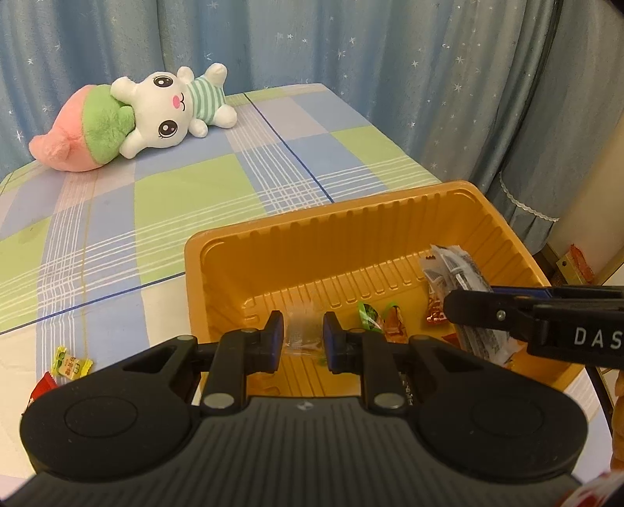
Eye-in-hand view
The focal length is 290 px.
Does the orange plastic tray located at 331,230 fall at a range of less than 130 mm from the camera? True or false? False
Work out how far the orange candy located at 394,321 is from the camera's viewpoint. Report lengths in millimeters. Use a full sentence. The z-distance from the camera to the orange candy located at 394,321 is 214 mm.
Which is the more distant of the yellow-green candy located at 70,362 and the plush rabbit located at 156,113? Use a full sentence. Between the yellow-green candy located at 70,362 and the plush rabbit located at 156,113, the one lying at greater depth is the plush rabbit.
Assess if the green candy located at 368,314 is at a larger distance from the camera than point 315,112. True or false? False
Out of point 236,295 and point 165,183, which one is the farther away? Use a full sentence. Between point 165,183 and point 236,295, the one that lies farther from the camera is point 165,183.
